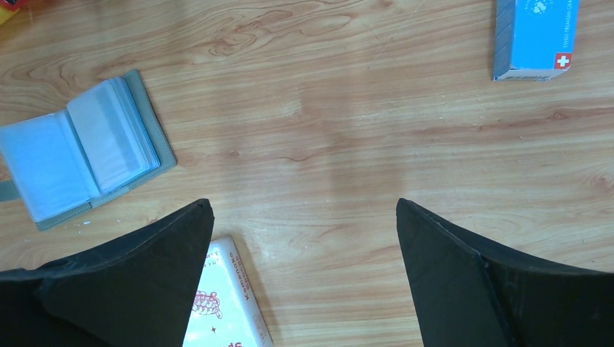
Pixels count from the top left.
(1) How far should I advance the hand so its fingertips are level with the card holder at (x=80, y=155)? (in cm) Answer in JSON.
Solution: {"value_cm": 12.1}
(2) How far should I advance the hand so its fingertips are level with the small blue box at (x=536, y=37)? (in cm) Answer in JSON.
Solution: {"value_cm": 12.0}
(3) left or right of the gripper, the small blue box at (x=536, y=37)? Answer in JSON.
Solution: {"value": "right"}
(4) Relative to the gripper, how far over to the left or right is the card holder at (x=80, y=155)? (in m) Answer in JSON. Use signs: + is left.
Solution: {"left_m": 0.211}
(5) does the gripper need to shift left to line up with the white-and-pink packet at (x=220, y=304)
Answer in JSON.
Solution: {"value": true}
